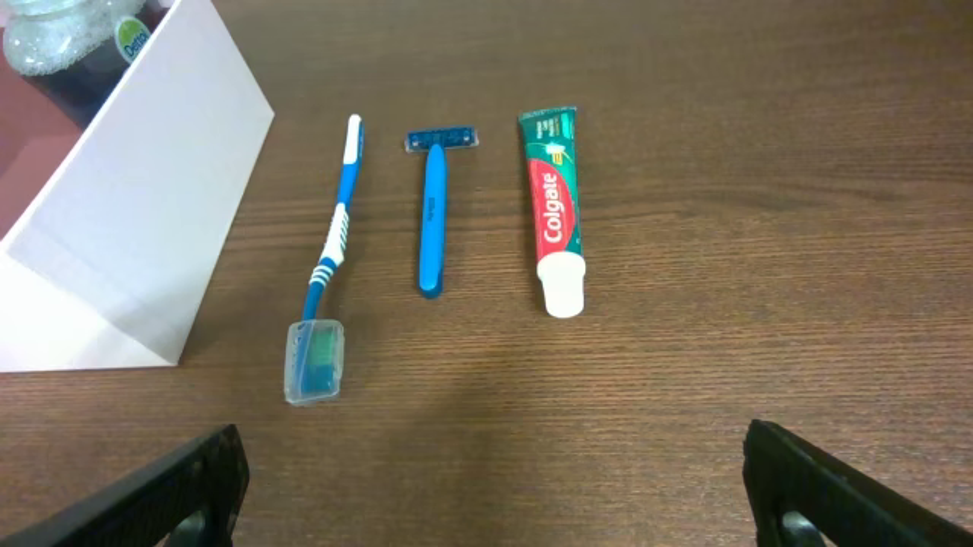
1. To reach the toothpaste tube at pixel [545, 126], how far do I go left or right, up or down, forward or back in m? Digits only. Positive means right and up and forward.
0.035, 0.029, 0.220
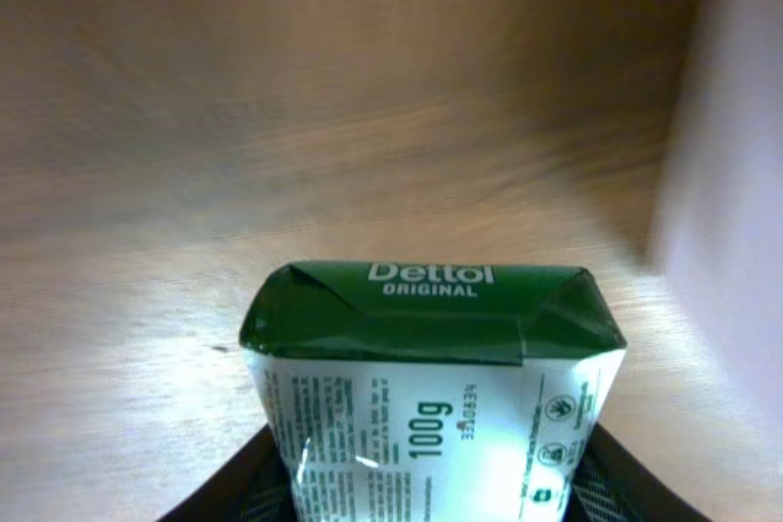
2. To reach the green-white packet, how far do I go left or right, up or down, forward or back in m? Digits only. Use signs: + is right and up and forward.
0.001, 0.033, -0.022
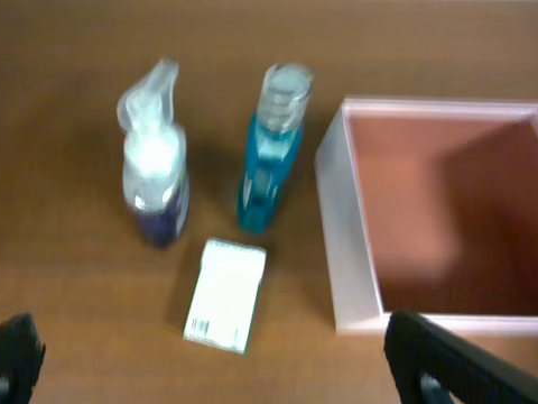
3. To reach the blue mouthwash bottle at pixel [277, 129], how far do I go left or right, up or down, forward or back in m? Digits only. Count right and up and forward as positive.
0.041, 0.008, 0.173
